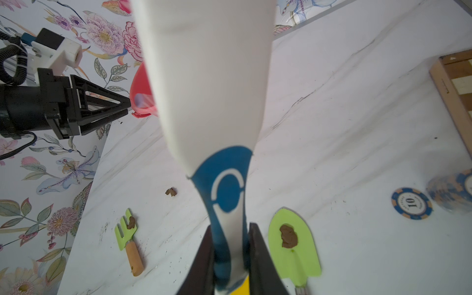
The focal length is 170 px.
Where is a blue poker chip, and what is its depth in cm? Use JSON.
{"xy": [412, 204], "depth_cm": 23.6}
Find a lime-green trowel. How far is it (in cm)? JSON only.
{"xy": [295, 259], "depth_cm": 27.1}
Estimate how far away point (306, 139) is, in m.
0.339
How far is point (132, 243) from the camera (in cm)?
43.2
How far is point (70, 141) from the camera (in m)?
0.674
